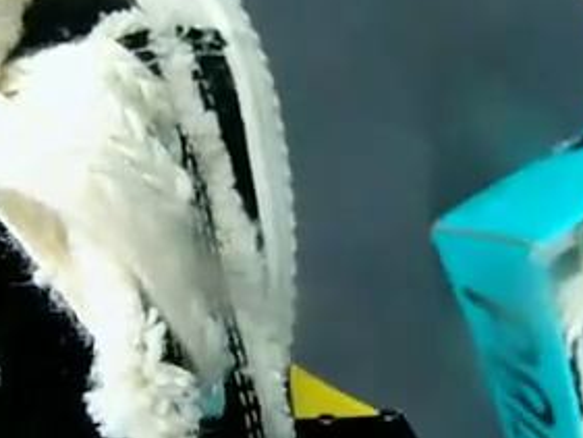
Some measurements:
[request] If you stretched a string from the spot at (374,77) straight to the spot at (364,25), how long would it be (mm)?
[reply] 47 mm.
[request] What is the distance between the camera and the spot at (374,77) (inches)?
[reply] 13.5 in.
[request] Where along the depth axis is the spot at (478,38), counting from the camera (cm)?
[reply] 34.6 cm.
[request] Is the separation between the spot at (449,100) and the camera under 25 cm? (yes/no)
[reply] No.
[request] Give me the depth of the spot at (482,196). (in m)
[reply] 0.338 m.
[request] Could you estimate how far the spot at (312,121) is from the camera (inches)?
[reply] 13.5 in.
